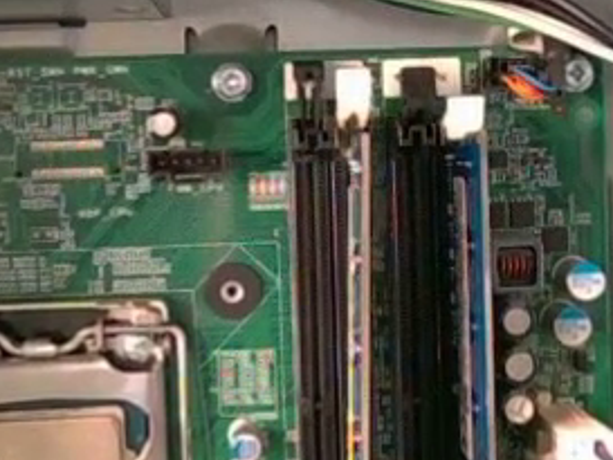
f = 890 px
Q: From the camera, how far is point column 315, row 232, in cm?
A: 18.0 centimeters.
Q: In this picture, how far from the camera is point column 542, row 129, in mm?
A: Roughly 188 millimeters.
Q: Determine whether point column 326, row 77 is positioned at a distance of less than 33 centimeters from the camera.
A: Yes
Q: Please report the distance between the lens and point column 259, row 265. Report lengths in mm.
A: The camera is 187 millimeters from point column 259, row 265.
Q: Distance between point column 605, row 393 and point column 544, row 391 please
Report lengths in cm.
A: The distance is about 1.3 centimeters.
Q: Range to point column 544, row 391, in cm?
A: Approximately 18.7 centimeters.
